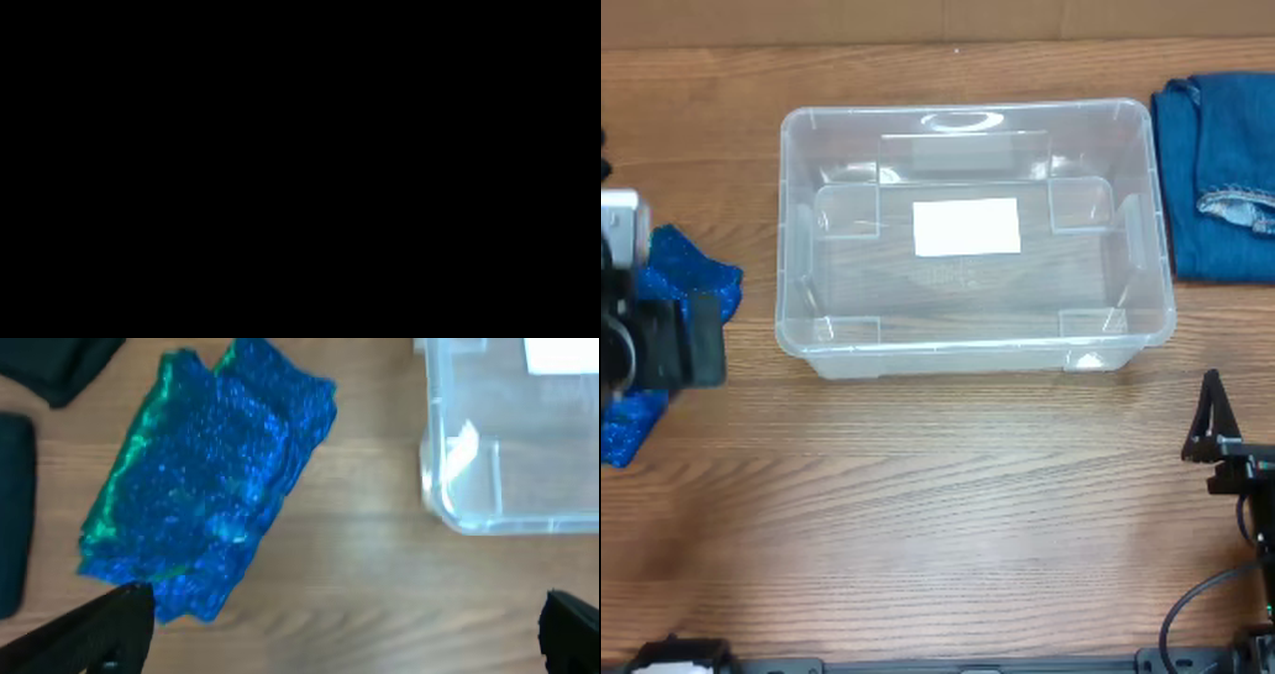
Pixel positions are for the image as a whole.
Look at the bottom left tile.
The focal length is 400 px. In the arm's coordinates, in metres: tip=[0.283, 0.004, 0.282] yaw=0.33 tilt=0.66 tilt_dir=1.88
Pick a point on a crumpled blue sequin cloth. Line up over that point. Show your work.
Crumpled blue sequin cloth: at (209, 503)
Spot straight below the gripper: (339, 560)
Gap right in the picture: about -0.108 m
Gap up in the picture: about 0.046 m
Picture right, in the arm's axes = (cos(yaw), sin(yaw)) = (cos(0.33), sin(0.33)) = (0.946, 0.324)
Picture up, in the arm's axes = (-sin(yaw), cos(yaw)) = (-0.324, 0.946)
Move = gap right * picture right + gap up * picture up = -0.108 * (0.946, 0.324) + 0.046 * (-0.324, 0.946) = (-0.117, 0.009) m
Goal = tip + move = (0.283, 0.004) + (-0.117, 0.009) = (0.166, 0.013) m
Length of the move = sqrt((-0.117)^2 + 0.009^2) = 0.117 m
Lined up already (within 0.02 m)? 0.117 >= 0.02, so no
